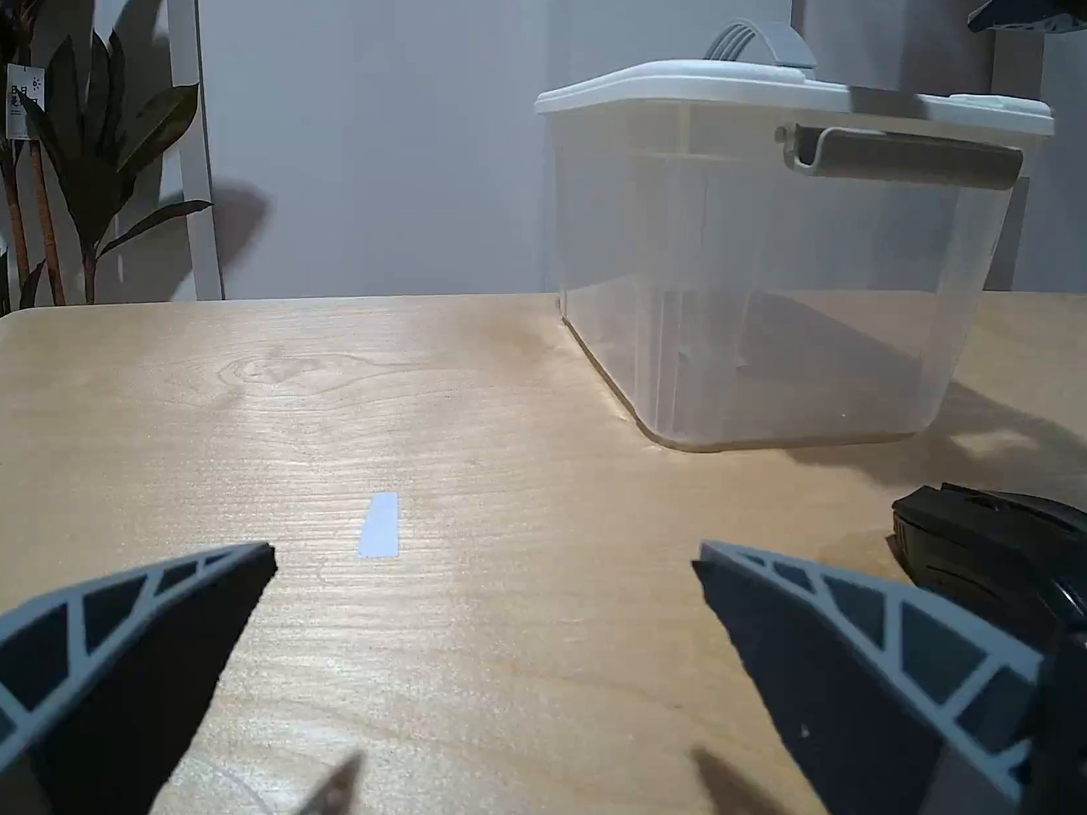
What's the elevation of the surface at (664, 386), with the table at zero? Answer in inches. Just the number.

1.2

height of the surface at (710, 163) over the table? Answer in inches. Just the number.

5.3

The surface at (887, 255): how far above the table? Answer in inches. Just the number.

3.8

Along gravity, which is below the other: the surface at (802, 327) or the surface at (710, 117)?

surface at (802, 327)

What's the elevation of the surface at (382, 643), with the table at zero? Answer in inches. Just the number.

0.0

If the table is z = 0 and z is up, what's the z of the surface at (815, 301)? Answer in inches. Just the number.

3.0

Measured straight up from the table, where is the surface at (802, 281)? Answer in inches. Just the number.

3.3

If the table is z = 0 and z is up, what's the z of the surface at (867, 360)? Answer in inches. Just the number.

1.8

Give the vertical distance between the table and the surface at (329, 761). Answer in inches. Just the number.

0.0

